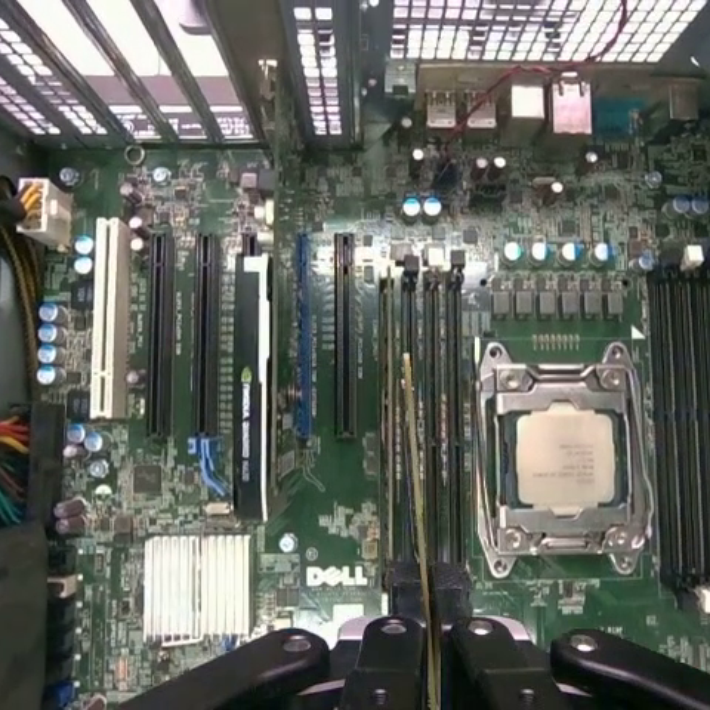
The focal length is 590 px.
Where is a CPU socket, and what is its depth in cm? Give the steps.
Position in the image: (562, 459)
Edge pixels: (560, 364), (564, 553)
Apparent size = sqrt((564 - 560)**2 + (553 - 364)**2) = 189 px
True size ~ 8.3 cm
Depth = focal length * true size / apparent size = 590 * 8.3 / 189 = 25.9 cm
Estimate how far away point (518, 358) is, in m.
0.264
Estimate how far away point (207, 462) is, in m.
0.243
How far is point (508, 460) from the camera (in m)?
0.258
